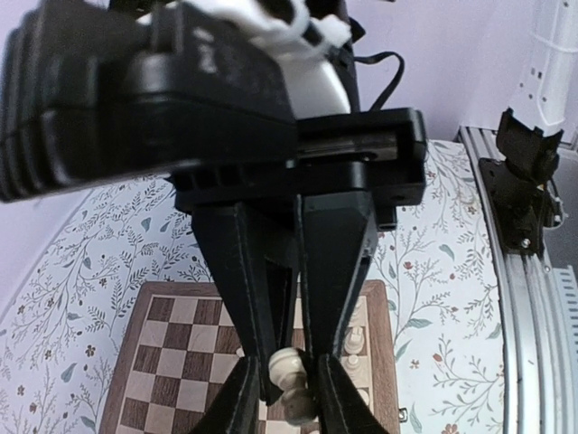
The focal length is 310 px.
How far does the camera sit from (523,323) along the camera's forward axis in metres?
0.263

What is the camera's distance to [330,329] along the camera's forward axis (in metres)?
0.092

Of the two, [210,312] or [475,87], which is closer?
[210,312]

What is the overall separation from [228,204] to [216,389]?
0.225 meters

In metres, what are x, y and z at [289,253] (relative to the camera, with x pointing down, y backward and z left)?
(0.017, -0.126, -0.001)

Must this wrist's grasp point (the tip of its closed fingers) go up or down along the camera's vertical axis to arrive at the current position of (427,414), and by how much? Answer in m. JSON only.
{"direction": "down", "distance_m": 0.137}

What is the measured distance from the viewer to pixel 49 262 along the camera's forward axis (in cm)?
42.3

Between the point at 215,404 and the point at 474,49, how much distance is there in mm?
612

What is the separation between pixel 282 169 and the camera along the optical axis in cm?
9.6

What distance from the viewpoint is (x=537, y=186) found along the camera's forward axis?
32.5 centimetres

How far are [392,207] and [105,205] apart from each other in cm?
54.2

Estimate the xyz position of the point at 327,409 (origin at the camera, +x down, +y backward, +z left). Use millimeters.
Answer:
(53, -72, -11)

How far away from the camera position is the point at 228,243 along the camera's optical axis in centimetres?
10.2

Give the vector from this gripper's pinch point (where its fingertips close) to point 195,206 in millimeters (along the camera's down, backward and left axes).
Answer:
(-54, -14, 33)

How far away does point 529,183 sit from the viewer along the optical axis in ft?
1.057

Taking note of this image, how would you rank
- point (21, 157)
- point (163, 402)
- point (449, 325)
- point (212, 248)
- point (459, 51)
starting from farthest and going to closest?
point (459, 51), point (449, 325), point (163, 402), point (212, 248), point (21, 157)

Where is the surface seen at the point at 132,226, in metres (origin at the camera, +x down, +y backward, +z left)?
(0.022, -0.457, 0.250)

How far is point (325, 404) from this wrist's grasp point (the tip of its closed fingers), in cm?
2.2

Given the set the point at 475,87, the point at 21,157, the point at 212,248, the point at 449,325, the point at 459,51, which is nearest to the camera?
the point at 21,157

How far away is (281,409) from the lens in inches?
9.12

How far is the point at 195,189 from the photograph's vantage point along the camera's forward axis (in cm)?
10.6

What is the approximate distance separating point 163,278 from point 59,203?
336mm

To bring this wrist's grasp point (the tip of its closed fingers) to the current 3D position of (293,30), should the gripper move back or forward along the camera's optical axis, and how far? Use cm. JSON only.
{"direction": "back", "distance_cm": 4.4}

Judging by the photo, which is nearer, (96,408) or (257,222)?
(257,222)

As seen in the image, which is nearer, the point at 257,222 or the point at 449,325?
the point at 257,222

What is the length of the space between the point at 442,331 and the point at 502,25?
0.513 meters

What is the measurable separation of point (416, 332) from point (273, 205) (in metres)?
0.263
